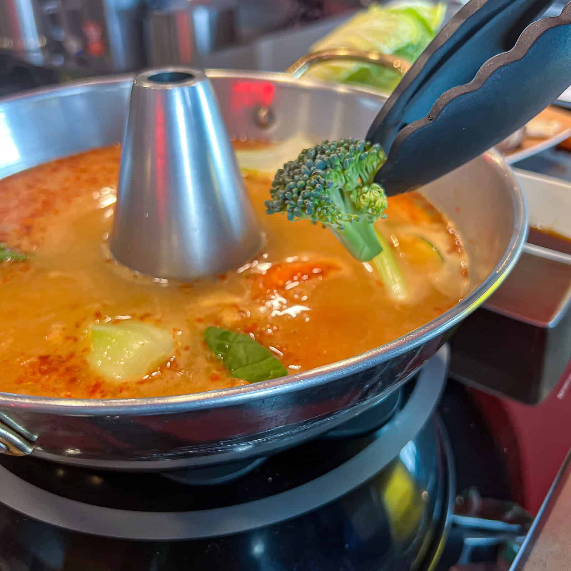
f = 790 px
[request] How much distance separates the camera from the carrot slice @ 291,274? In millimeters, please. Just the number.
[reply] 374
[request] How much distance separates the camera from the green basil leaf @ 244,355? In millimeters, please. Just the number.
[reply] 321
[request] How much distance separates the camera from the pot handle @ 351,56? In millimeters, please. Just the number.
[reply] 462
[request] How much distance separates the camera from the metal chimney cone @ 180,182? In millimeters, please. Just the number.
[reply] 359
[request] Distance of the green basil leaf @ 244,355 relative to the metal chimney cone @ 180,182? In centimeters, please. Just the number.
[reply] 8.9
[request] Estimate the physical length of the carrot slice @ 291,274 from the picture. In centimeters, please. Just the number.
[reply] 4.1
